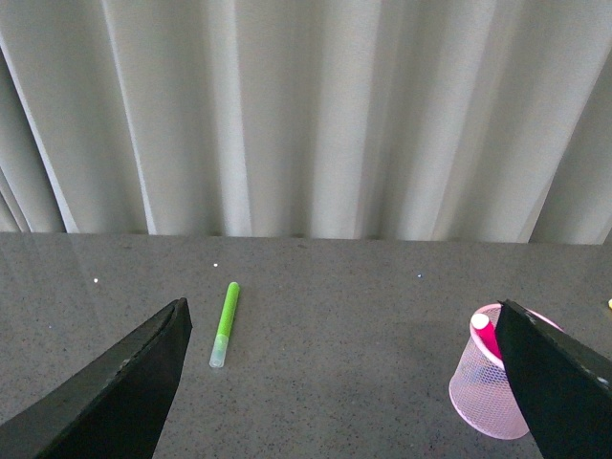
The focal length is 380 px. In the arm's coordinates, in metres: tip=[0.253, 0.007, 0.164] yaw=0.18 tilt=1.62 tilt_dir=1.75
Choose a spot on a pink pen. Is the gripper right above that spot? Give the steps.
Pink pen: at (485, 330)
Where the gripper would land: below the picture
Offset right in the picture ≈ 0.162 m
Offset up in the picture ≈ 0.191 m
Picture right, in the arm's axes = (cos(yaw), sin(yaw)) = (cos(0.18), sin(0.18)) = (0.984, 0.179)
Picture up, in the arm's axes = (-sin(yaw), cos(yaw)) = (-0.179, 0.984)
Move = offset right · picture right + offset up · picture up = 0.162 · (0.984, 0.179) + 0.191 · (-0.179, 0.984) = (0.125, 0.217) m
New position = tip + move = (0.253, 0.007) + (0.125, 0.217) = (0.378, 0.224) m
Length of the move = √(0.125² + 0.217²) = 0.250 m
Lined up (within 0.02 m)? 0.250 ≥ 0.02, so no
